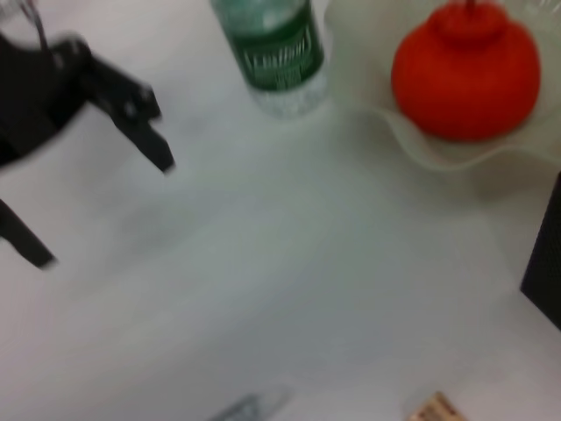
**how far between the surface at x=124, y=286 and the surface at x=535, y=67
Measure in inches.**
Estimated: 10.6 inches.

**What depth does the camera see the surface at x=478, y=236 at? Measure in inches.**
Somewhere near 11.7 inches.

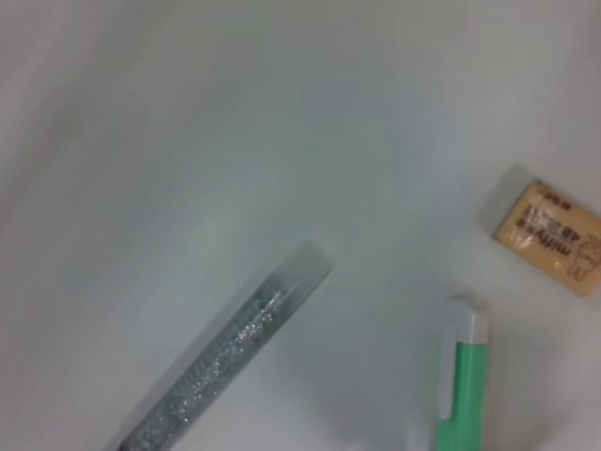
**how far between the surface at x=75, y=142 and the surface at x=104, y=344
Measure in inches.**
Estimated: 3.1 inches.

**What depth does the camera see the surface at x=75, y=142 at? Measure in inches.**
Somewhere near 8.8 inches.

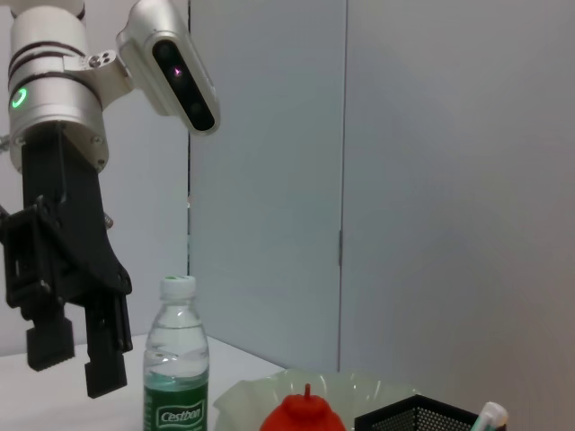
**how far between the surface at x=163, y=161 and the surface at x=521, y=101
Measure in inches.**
Estimated: 25.1 inches.

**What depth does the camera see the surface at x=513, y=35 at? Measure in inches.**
Somewhere near 20.7 inches.

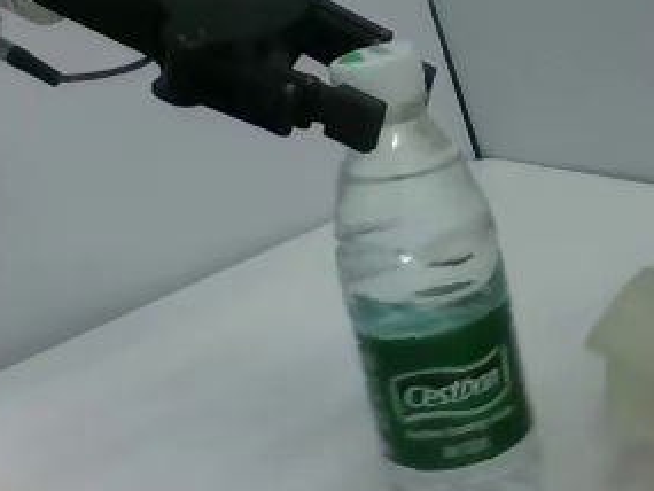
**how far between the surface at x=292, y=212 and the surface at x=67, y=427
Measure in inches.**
Estimated: 10.3 inches.

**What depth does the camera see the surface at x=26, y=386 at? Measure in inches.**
Somewhere near 34.5 inches.

